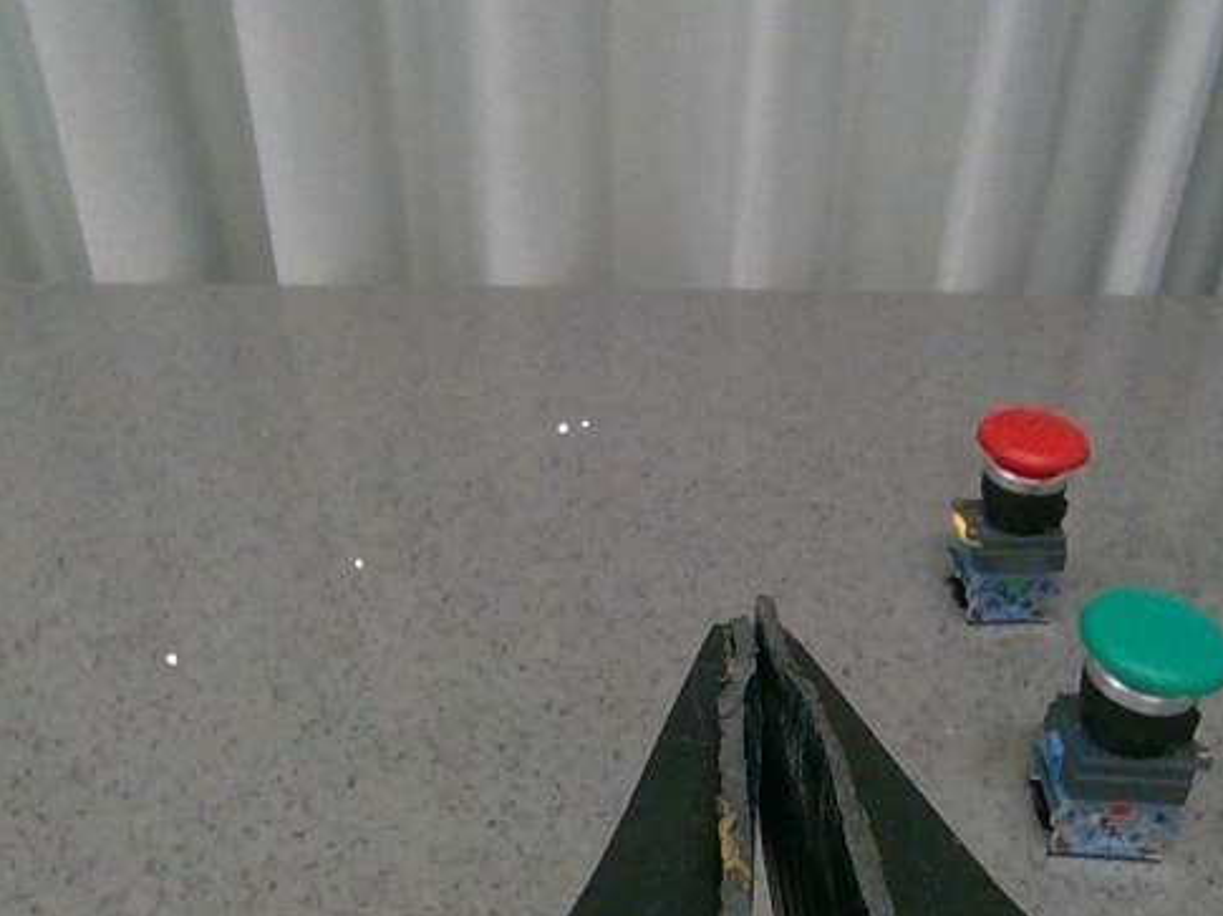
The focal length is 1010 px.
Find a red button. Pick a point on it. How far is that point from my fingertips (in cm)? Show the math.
Where the fingertips would meet: pixel (741, 614), depth ≈ 10.2 cm
Red button: pixel (1035, 442), depth ≈ 35.1 cm
Forward = object depth − fingertip depth = 35.1 − 10.2 = 24.9 cm
Right of the fingertips ≈ 12.8 cm
Down from the fingertips ≈ -1.5 cm
Distance = √(forward² + right² + down²) = √(24.9² + 12.8² + (-1.5)²) = 28.0 cm
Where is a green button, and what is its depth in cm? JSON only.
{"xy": [1148, 637], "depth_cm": 26.7}
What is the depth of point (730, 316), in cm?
64.1
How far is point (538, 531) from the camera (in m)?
0.437
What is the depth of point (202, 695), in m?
0.352
